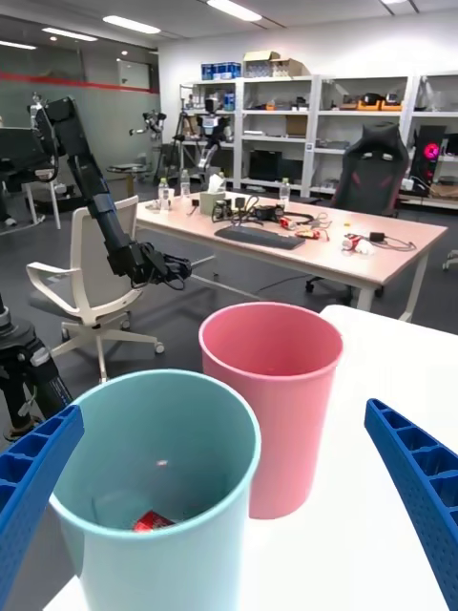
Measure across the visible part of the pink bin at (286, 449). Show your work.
True span ≈ 26.5 cm
Edge pixels: (265, 302), (295, 510)
Apparent span = √((295 - 265)² + (510 - 302)²) = 210 px
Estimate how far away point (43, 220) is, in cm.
516.9
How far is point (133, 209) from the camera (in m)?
1.89
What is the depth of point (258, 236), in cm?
185.3
